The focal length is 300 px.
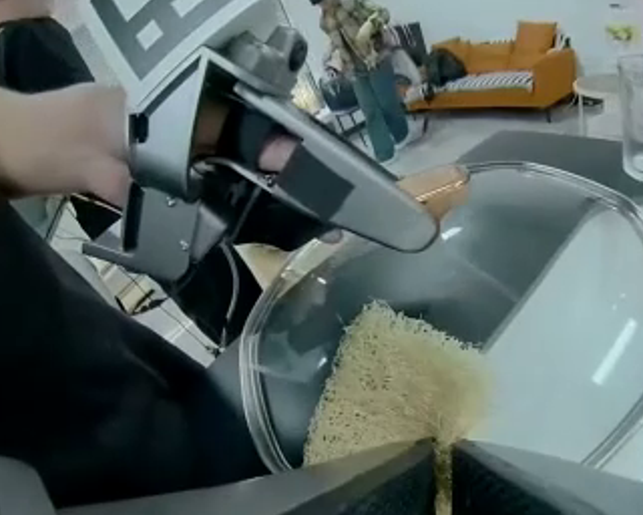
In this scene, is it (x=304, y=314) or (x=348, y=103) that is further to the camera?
(x=348, y=103)

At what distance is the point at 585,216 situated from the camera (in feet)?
0.545

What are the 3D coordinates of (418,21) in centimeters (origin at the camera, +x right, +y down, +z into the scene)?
(86.4, -275.4, 300.3)

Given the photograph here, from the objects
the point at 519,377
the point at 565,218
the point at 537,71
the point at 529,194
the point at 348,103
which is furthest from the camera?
the point at 348,103

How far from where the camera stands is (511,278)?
0.167m

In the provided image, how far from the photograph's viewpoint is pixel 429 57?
273.3 cm

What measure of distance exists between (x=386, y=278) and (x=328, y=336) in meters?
0.062

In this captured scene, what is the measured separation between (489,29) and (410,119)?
1.265 m

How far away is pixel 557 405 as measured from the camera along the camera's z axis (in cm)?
9.7

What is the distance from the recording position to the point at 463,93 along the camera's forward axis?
2461mm

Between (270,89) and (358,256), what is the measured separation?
17.0 cm

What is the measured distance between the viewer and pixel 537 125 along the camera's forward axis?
6.179 feet

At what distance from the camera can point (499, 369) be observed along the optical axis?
0.425ft

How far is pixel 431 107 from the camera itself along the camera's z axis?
293.0 cm

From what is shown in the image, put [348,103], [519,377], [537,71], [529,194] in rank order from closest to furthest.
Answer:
[519,377], [529,194], [537,71], [348,103]

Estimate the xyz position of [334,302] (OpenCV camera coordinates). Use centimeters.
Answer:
(0.9, 3.5, 24.1)

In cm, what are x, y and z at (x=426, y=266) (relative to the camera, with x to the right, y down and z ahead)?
(7.6, 0.6, 21.6)

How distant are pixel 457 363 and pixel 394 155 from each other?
2781 mm

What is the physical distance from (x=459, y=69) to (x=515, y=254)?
3.233 metres

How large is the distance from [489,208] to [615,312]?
142 mm

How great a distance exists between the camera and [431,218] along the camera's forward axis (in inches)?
5.35

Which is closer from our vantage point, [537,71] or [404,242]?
[404,242]

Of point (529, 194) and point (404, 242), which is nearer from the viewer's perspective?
point (404, 242)
